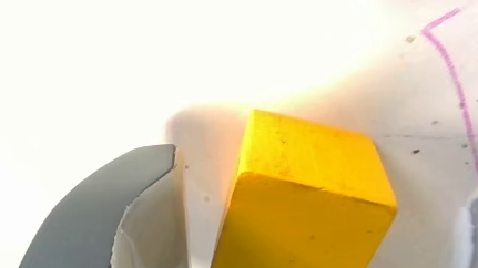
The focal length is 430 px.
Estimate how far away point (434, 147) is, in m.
0.130
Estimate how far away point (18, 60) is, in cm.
14.4
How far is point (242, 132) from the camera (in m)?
0.141
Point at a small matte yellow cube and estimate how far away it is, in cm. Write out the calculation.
Pixel: (312, 205)
Edges: (230, 193), (385, 232)
Apparent size = sqrt((385 - 230)^2 + (232 - 193)^2) = 160 px
Actual size ≈ 3.9 cm
Distance = focal length * actual size / apparent size = 430 * 3.9 / 160 = 10.5 cm
